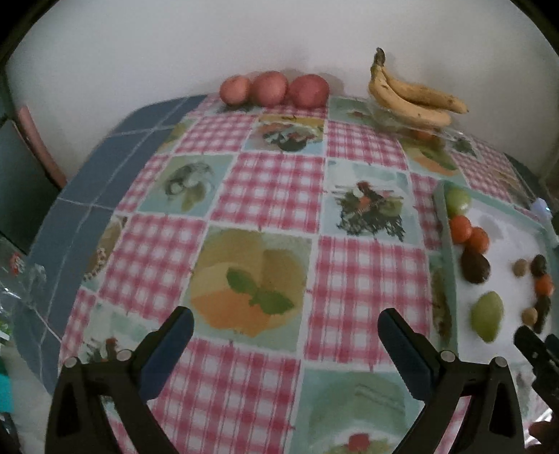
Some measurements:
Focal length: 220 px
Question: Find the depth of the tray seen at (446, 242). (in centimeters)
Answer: Approximately 19.2 cm

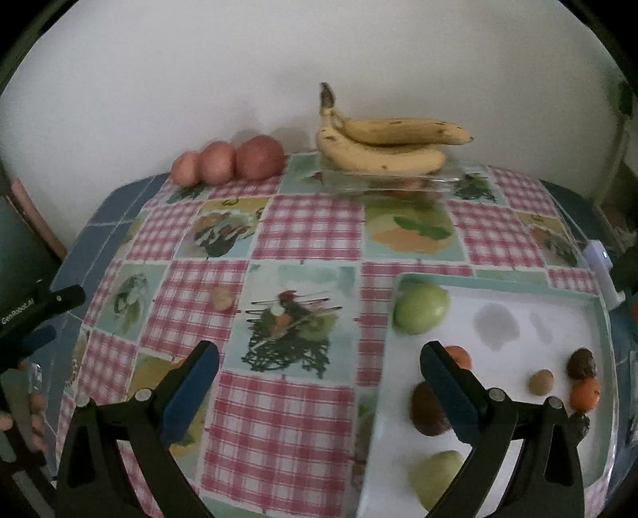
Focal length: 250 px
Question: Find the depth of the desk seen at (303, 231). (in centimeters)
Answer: Approximately 28.7 cm

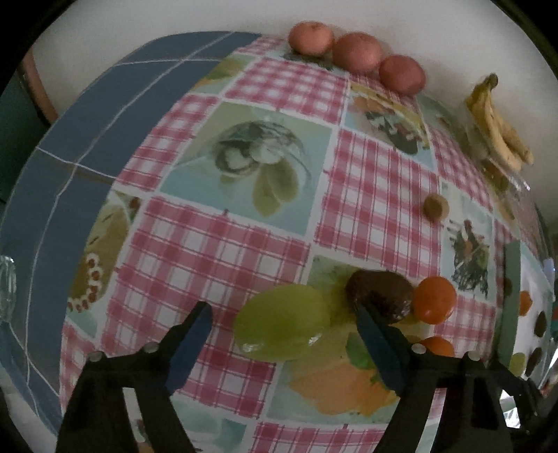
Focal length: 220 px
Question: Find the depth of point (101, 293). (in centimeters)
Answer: Approximately 11.2 cm

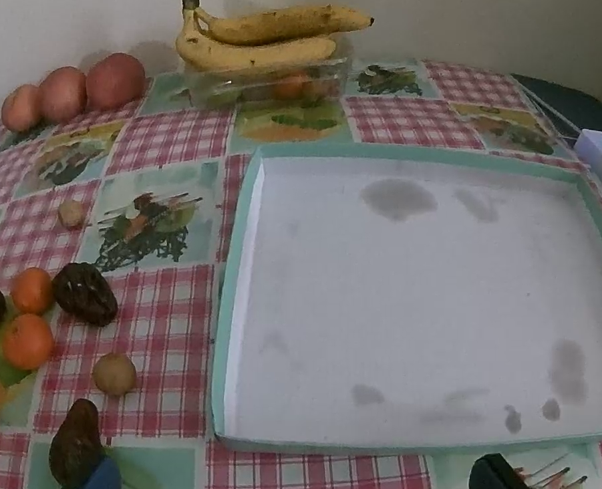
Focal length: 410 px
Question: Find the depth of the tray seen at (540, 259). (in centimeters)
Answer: Approximately 28.6 cm

